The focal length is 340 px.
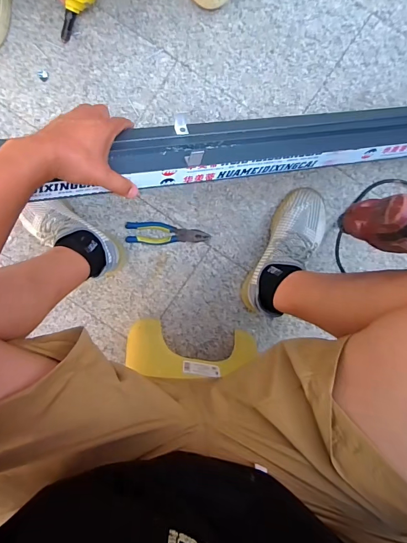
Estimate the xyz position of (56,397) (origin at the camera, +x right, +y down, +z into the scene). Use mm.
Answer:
(-173, 144, 396)

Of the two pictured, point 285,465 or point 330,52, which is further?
point 330,52

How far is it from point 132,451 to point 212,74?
719 mm

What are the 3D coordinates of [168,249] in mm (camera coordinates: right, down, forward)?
(-85, -56, 793)

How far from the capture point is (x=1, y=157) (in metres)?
0.328

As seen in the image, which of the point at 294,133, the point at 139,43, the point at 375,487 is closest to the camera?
the point at 375,487

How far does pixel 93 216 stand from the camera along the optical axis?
763 millimetres

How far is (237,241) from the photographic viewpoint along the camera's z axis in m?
0.801

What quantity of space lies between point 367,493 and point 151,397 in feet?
0.792

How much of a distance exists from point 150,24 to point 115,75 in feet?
0.444

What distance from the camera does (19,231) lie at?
75.9cm

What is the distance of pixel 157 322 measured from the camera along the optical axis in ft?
2.561

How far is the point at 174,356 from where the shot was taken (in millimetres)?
695

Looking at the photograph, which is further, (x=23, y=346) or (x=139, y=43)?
(x=139, y=43)

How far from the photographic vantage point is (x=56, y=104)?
0.716 m

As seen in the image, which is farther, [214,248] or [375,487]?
[214,248]

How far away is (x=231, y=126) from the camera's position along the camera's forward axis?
553mm

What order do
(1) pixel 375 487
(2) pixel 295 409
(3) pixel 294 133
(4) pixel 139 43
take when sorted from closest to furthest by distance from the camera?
(1) pixel 375 487 < (2) pixel 295 409 < (3) pixel 294 133 < (4) pixel 139 43

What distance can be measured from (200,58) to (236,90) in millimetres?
106

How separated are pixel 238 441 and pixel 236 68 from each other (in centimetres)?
70.6

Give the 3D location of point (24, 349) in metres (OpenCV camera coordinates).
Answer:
(-0.235, 0.100, 0.434)

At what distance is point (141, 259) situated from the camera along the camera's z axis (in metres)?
0.797
